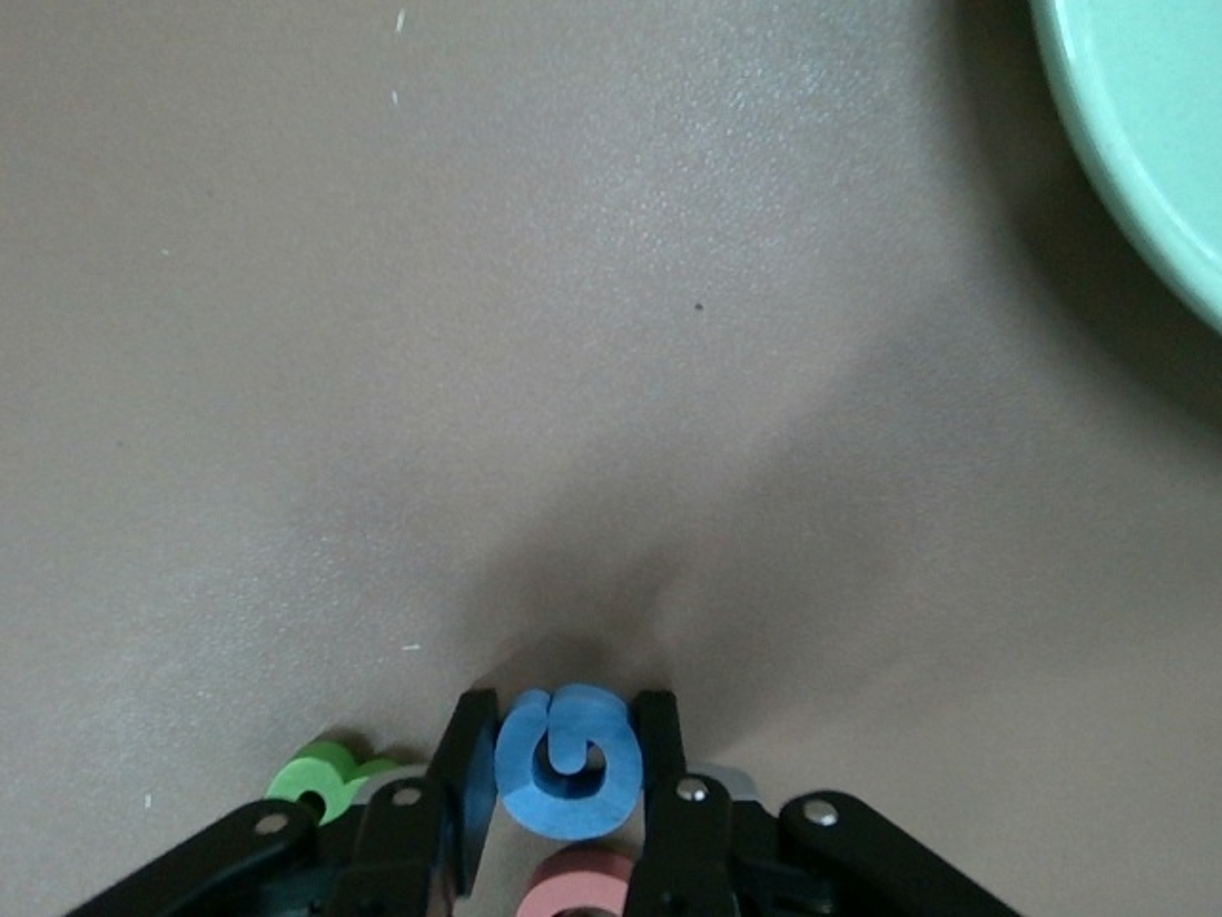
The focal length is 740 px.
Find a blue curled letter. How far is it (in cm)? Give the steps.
Location: (562, 801)
Endpoints: (568, 686), (568, 839)
Apparent size = 839 - 686 = 153 px
Actual size ≈ 2.9 cm
Depth = focal length · actual size / apparent size = 740 · 2.9 / 153 = 14.0 cm
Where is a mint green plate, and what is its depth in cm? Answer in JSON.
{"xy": [1135, 65], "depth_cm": 13.5}
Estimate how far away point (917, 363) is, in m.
0.147
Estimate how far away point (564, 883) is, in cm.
15.3
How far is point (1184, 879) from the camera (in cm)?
15.6
